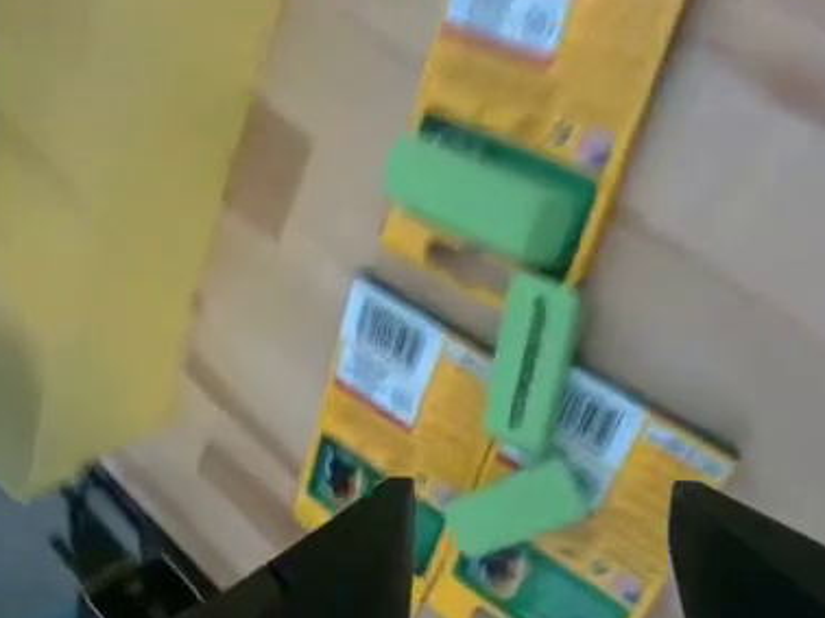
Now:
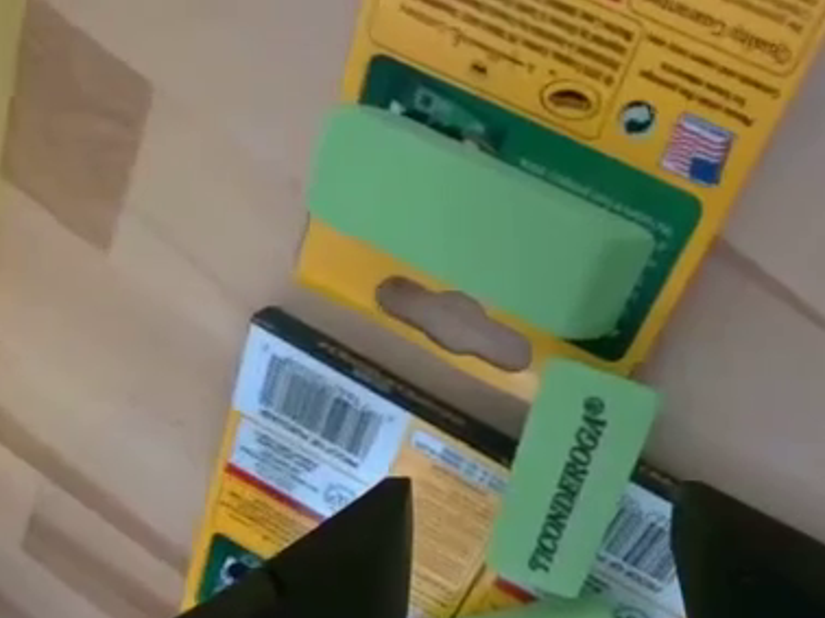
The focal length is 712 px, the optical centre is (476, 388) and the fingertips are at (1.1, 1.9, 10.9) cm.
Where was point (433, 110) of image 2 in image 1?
[456, 136]
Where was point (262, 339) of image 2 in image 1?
[359, 288]
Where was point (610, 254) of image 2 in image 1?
[544, 210]
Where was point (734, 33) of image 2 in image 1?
[608, 80]
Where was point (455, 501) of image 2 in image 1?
[469, 394]
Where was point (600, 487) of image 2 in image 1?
[547, 363]
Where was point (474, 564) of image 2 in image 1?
[484, 443]
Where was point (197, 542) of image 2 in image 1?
[310, 447]
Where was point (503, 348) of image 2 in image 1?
[494, 280]
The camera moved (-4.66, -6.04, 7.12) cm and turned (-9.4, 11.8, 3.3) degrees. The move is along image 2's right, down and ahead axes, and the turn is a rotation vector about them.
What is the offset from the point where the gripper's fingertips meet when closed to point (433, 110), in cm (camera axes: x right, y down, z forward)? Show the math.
Same point in image 1: (456, 136)
Lens distortion: small
Without the rotation = (456, 136) rotated by (9.4, -11.8, -3.3) degrees = (278, -9)
Shift in x = 278 - 433 = -155 px
Pixels from centre = 278 - 476 = -198 px
Depth = (focal length · move right - pixels from centre · move ahead) / shift = (712 · (-4.66) - (-198) · 7.12) / (-155) = (-3317.92 - (-1409.76)) / (-155) = -1908.16 / (-155) = 12.3 cm
Right of the camera = (x - centre x) · depth / focal length = (433 - 476) · 12.3 / 712 = -0.7 cm
Down from the camera = (y - centre y) · depth / focal length = (110 - 388) · 12.3 / 712 = -4.8 cm
From the fingertips = (right, down, depth) - fingertips = (-0.7, -4.8, 12.3) - (1.1, 1.9, 10.9) = (-1.8, -6.7, 1.4) cm
Would closing now pinch that exact spot? no
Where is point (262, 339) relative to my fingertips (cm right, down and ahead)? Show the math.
Same point in image 1: (359, 288)
Lens distortion: small
Without the rotation = (359, 288) rotated by (9.4, -11.8, -3.3) degrees = (183, 167)
Shift in y = 167 - 339 = -172 px
Pixels from centre = 167 - 388 = -221 px
Depth = (focal length · move down - pixels from centre · move ahead) / shift = (712 · (-6.04) - (-221) · 7.12) / (-172) = (-4300.48 - (-1573.52)) / (-172) = -2726.96 / (-172) = 15.9 cm
Right of the camera = (x - centre x) · depth / focal length = (262 - 476) · 15.9 / 712 = -4.8 cm
Down from the camera = (y - centre y) · depth / focal length = (339 - 388) · 15.9 / 712 = -1.1 cm
From the fingertips = (right, down, depth) - fingertips = (-4.8, -1.1, 15.9) - (1.1, 1.9, 10.9) = (-5.9, -3.0, 5.0) cm
Would closing now pinch that exact spot? no
